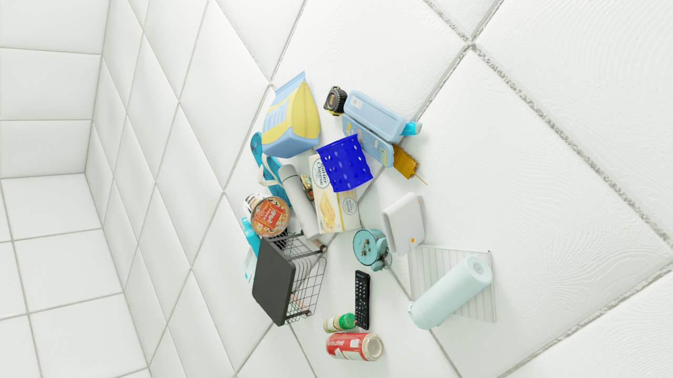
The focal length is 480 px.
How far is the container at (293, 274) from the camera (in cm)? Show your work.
Edges: (288, 234), (288, 323)
Actual size across the line of sight ≈ 25.2 cm
Size in the image = 323 - 234 = 89 px
Depth = focal length · actual size / size in the image = 480 · 25.2 / 89 = 135.9 cm
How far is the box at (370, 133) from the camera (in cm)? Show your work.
Edges: (344, 104), (401, 137)
Actual size across the line of sight ≈ 15.3 cm
Size in the image = √((401 - 344)² + (137 - 104)²) = 66 px
Depth = focal length · actual size / size in the image = 480 · 15.3 / 66 = 111.3 cm
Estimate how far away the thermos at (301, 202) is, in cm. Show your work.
Edges: (284, 165), (316, 238)
Actual size across the line of sight ≈ 22.5 cm
Size in the image = √((316 - 284)² + (238 - 165)²) = 80 px
Depth = focal length · actual size / size in the image = 480 · 22.5 / 80 = 135.0 cm
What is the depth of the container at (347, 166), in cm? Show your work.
Edges: (335, 141), (355, 188)
Actual size across the line of sight ≈ 12.2 cm
Size in the image = √((355 - 335)² + (188 - 141)²) = 51 px
Depth = focal length · actual size / size in the image = 480 · 12.2 / 51 = 114.8 cm
